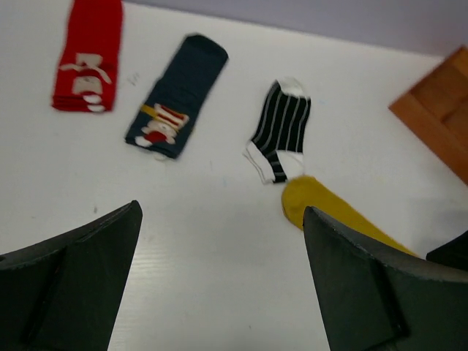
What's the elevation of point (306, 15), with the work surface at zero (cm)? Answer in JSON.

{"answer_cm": 3.6}

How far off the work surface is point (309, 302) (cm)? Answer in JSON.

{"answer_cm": 0.0}

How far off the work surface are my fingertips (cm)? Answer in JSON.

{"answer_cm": 23.6}

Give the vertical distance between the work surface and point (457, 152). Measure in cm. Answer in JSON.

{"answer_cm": 3.2}

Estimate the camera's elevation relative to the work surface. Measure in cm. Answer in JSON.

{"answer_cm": 37.8}

